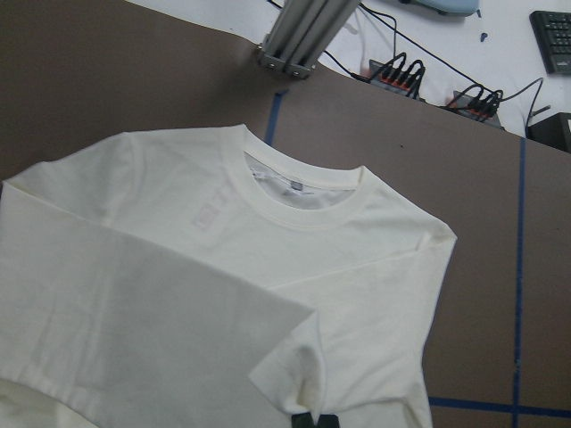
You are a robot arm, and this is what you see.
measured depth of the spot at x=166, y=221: 38.9cm
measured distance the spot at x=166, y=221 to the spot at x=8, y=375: 17.3cm
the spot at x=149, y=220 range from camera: 38.3cm
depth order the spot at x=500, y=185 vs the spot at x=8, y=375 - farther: the spot at x=500, y=185
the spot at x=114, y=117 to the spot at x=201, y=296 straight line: 18.1cm
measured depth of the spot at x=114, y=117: 37.9cm
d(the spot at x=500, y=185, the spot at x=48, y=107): 56.2cm
